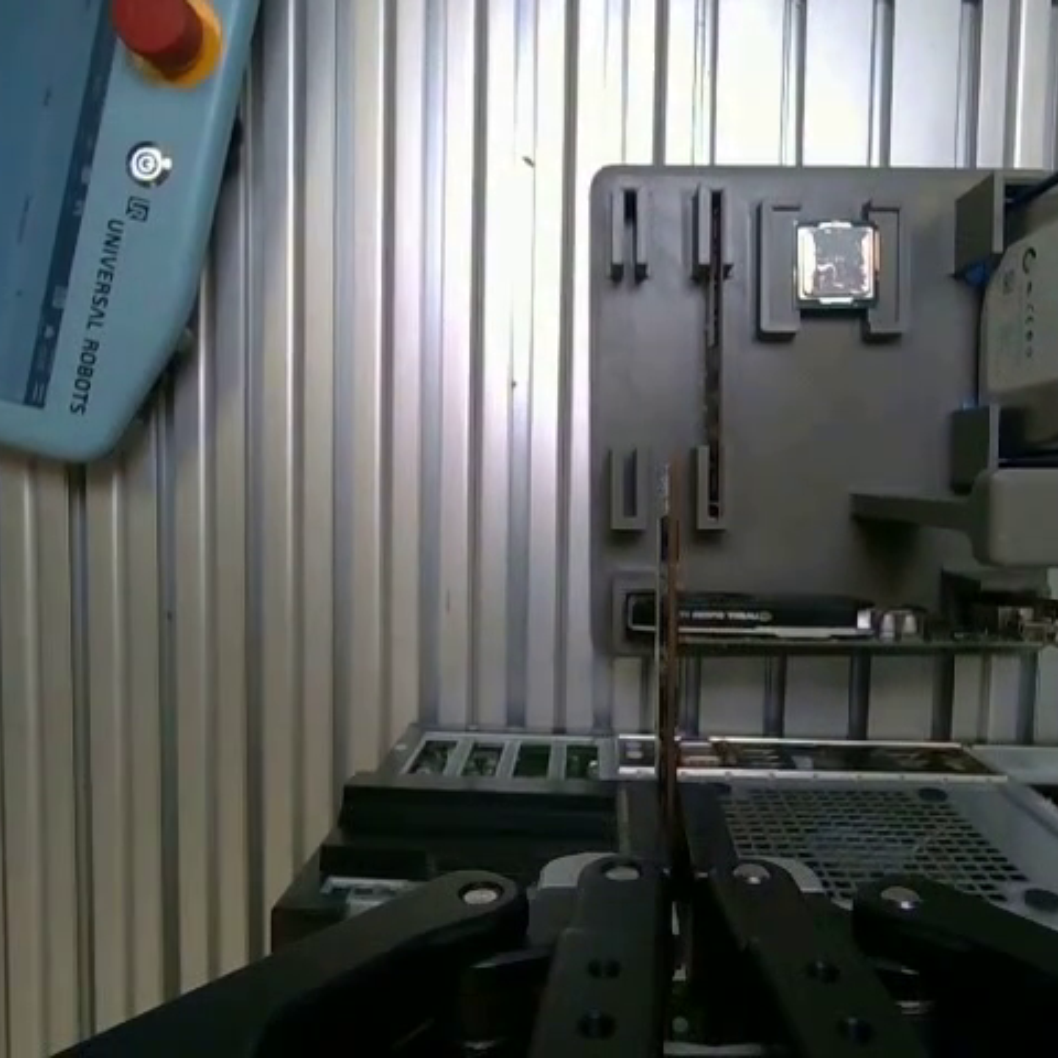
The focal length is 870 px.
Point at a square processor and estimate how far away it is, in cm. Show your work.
Pixel: (838, 263)
Endpoints: (837, 221), (837, 307)
Size in pixels = 307 - 221 = 86 px
True size: about 3.6 cm
Distance = focal length * true size / size in pixels = 870 * 3.6 / 86 = 36.4 cm
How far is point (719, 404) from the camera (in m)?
0.379
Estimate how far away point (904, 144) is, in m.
0.382
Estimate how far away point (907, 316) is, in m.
0.372
